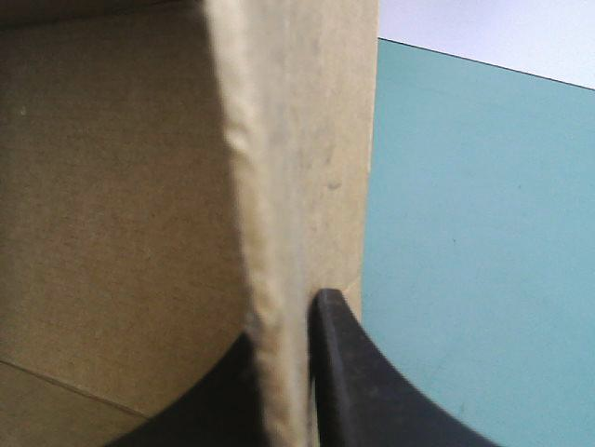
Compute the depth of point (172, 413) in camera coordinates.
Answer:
about 6.7 centimetres
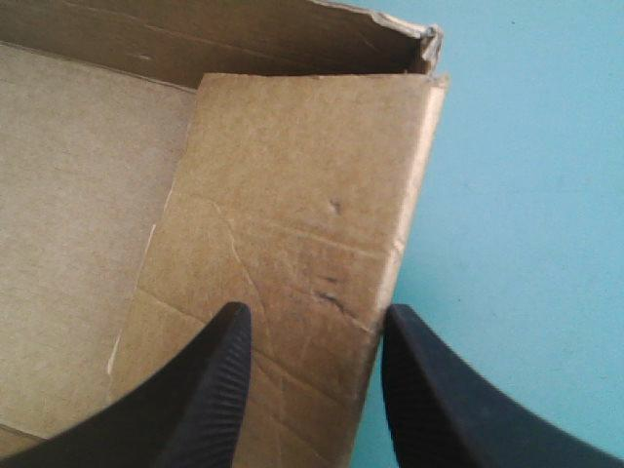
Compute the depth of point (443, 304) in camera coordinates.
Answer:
about 21.7 centimetres
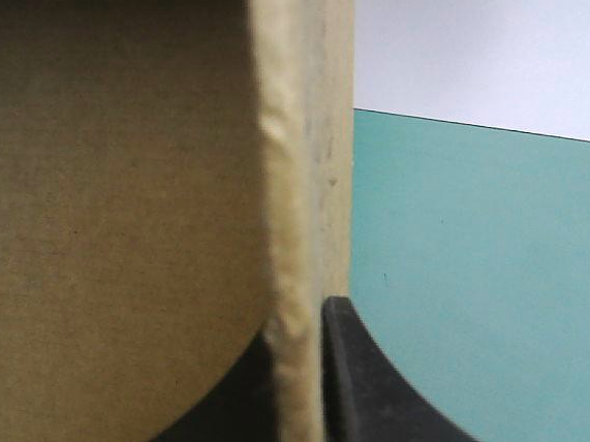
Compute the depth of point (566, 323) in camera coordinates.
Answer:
about 47.5 centimetres
